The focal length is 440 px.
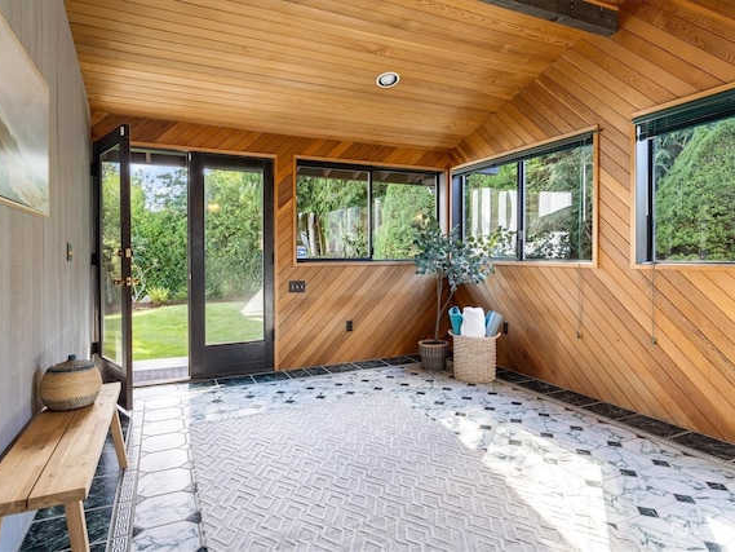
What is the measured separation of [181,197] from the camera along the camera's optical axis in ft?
16.8

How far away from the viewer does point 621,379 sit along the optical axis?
334cm

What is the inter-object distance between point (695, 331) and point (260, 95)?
11.8 ft

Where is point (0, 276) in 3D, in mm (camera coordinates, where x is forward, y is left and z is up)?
(1463, 1242, 0)

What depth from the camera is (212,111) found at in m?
3.81

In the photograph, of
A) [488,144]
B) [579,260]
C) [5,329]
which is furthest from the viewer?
[488,144]

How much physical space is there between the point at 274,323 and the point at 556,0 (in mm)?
3422

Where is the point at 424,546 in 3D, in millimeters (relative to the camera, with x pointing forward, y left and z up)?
(1754, -221, -1060)

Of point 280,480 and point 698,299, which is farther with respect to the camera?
point 698,299

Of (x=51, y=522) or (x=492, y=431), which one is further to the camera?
(x=492, y=431)

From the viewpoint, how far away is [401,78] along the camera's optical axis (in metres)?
3.74

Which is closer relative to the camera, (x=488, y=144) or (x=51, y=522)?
(x=51, y=522)

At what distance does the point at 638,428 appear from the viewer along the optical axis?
2.94 m

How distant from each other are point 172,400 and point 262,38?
9.20ft

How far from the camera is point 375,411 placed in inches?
127

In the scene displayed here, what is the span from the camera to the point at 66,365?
1.98m

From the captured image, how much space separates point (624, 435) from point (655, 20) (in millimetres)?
2724

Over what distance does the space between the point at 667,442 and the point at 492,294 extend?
6.82 feet

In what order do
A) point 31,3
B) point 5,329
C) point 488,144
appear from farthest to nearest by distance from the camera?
point 488,144, point 31,3, point 5,329

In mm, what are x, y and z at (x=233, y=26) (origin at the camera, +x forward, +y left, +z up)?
(2920, 893, 1654)

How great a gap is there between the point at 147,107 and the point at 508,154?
3268 millimetres

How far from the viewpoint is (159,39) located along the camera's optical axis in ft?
9.60

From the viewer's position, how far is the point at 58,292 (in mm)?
2310
